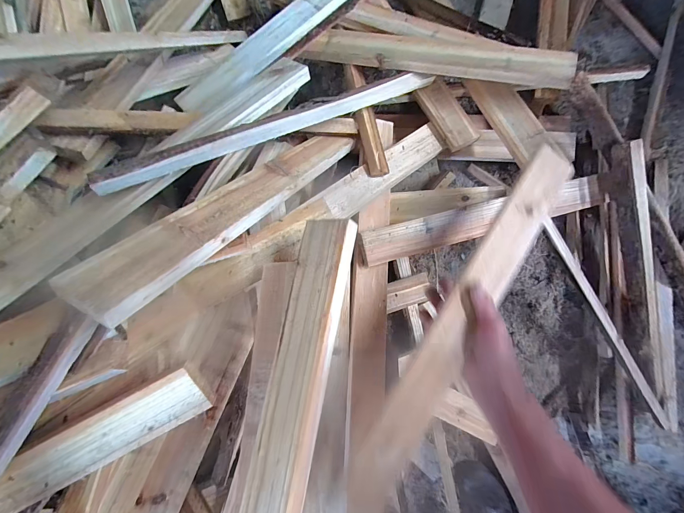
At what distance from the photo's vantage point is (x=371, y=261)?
0.429 meters

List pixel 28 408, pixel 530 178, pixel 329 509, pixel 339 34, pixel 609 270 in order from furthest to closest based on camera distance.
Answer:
pixel 609 270, pixel 339 34, pixel 329 509, pixel 530 178, pixel 28 408

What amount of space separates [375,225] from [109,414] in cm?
38.1

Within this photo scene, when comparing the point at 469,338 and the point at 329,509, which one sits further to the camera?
the point at 329,509

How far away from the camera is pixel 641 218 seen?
0.468m

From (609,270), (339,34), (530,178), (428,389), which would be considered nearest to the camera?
(428,389)

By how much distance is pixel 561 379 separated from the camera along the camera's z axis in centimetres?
56.4

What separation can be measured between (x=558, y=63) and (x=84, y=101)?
0.636 metres

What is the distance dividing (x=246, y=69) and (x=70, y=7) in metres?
0.400

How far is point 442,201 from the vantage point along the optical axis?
49.0 centimetres

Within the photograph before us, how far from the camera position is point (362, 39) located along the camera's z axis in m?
0.475

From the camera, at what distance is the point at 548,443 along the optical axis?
26.5 cm

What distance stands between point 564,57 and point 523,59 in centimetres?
5.2

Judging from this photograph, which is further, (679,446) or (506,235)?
(679,446)

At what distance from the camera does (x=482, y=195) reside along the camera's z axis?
1.604 feet

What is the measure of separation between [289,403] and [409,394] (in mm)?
148

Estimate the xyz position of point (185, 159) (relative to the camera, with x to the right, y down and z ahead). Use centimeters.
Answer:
(-17.3, -10.7, 32.5)

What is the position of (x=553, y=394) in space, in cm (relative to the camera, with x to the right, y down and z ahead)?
(40.5, 26.5, 56.2)

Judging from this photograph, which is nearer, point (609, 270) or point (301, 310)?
point (301, 310)

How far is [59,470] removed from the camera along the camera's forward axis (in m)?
0.284

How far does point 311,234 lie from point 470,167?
0.411 meters

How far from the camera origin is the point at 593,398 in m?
0.536

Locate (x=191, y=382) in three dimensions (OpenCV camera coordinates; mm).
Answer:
(-146, 122, 284)
